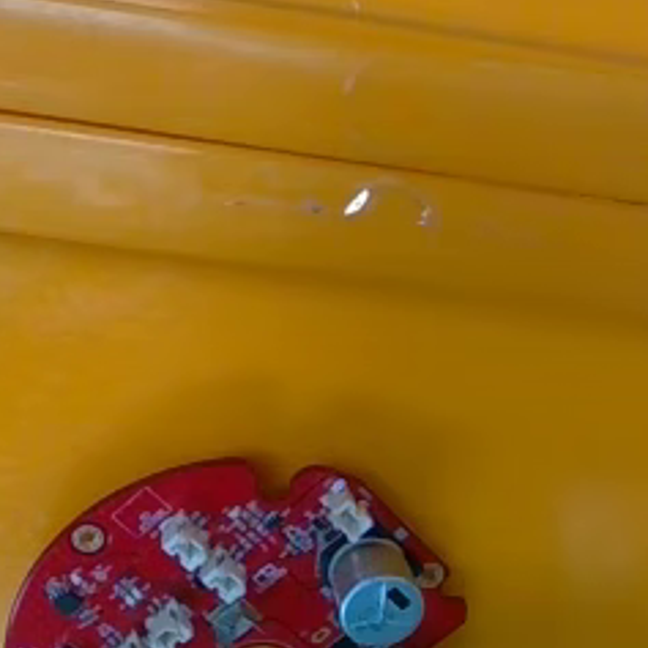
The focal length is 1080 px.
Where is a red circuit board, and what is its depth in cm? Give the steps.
Position in the image: (108, 578)
Endpoints: (10, 628), (433, 646)
Size in the image = sqrt((433 - 10)^2 + (646 - 628)^2) = 423 px
Real size ≈ 8.8 cm
Depth = focal length * real size / size in the image = 1080 * 8.8 / 423 = 22.5 cm
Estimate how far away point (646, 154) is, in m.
0.185
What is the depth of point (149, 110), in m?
0.179
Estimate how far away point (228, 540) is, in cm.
20.9
